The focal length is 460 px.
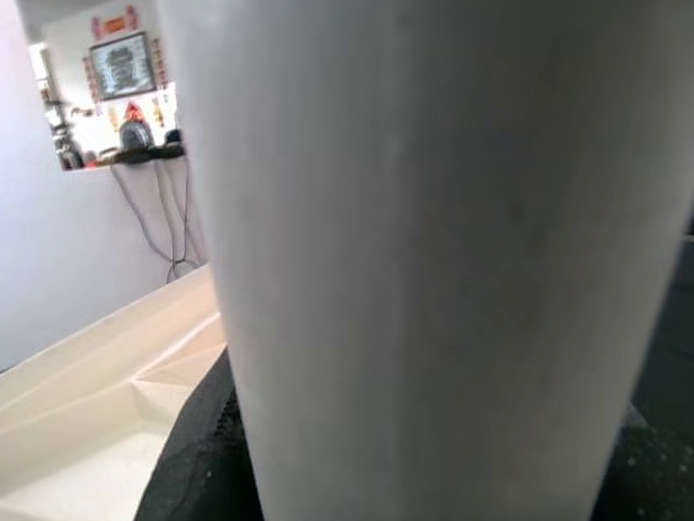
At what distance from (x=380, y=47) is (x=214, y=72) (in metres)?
0.02

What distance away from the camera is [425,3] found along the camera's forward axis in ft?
0.16

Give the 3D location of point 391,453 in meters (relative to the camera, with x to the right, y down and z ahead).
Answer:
(0.006, 0.026, 0.062)

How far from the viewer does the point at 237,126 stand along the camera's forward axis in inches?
2.14

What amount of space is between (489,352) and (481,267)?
0.01 meters

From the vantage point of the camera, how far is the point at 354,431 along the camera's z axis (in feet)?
0.20

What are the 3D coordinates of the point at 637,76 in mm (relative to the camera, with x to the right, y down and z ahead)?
(32, -21, 50)

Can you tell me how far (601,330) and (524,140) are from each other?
0.085 feet

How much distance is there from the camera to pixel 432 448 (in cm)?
6.1

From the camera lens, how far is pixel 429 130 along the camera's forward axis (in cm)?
5.0

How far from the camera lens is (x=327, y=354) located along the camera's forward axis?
58 mm

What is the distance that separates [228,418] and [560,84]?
0.06 meters

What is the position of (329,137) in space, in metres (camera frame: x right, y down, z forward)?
(-0.002, -0.014, 0.051)

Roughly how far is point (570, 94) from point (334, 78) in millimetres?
26

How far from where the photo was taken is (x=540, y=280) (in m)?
0.05

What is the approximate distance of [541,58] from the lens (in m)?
0.05

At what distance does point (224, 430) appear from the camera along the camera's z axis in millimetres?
68

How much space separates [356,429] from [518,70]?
0.05 m
